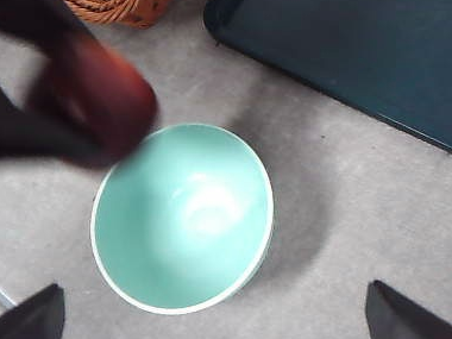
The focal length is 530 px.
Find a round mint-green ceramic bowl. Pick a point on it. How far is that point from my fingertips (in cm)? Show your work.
Where the fingertips would meet: pixel (219, 299), depth ≈ 12.3 cm
Round mint-green ceramic bowl: pixel (183, 213), depth ≈ 38.8 cm
Forward = object depth - fingertip depth = 38.8 - 12.3 = 26.5 cm
Right of the fingertips ≈ -2.4 cm
Down from the fingertips ≈ 0.1 cm
Straight-line distance = sqrt(forward^2 + right^2 + down^2) = sqrt(26.5^2 + (-2.4)^2 + 0.1^2) = 26.6 cm
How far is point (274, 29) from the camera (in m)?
0.411
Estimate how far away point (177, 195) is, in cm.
38.9
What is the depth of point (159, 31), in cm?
44.8
